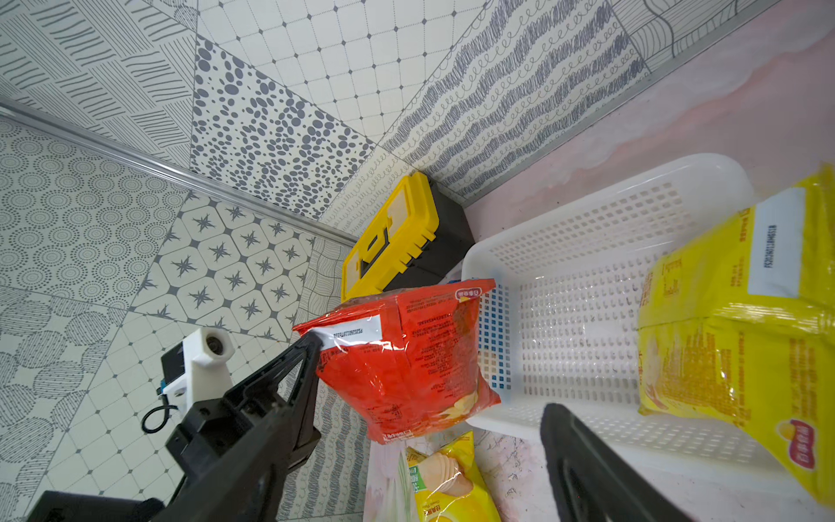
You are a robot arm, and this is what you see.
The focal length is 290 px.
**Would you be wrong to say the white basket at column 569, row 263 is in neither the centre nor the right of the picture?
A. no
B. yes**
B

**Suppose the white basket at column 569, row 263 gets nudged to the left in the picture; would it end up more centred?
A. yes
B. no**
A

